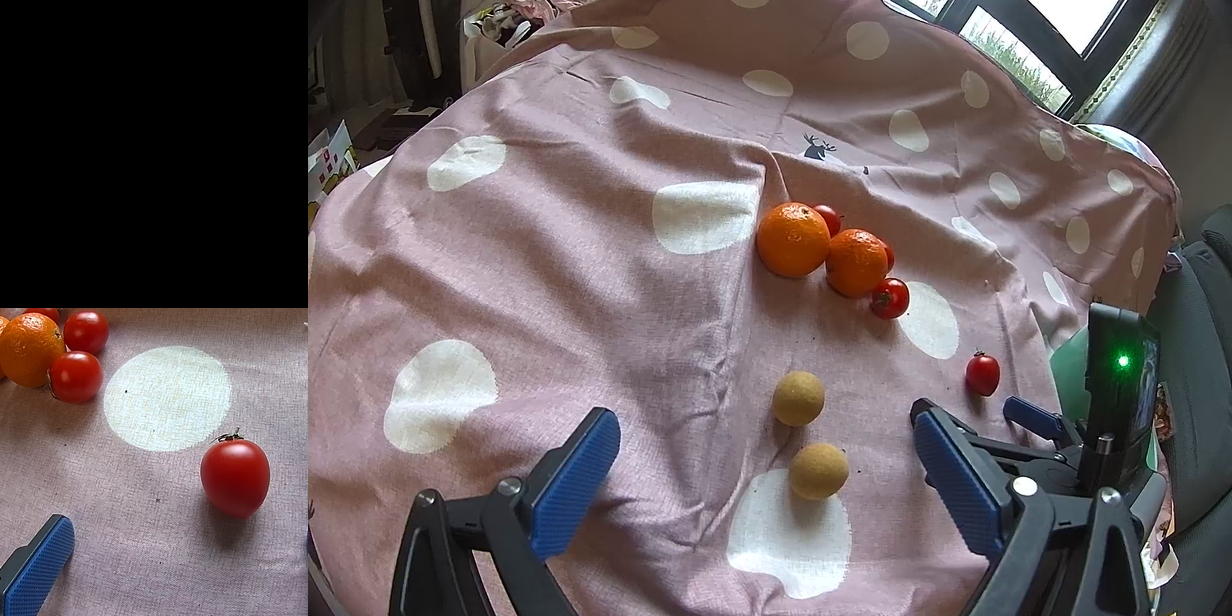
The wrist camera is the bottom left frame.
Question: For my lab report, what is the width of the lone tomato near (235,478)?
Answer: Roughly 29mm

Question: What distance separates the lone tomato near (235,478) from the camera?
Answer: Roughly 99mm

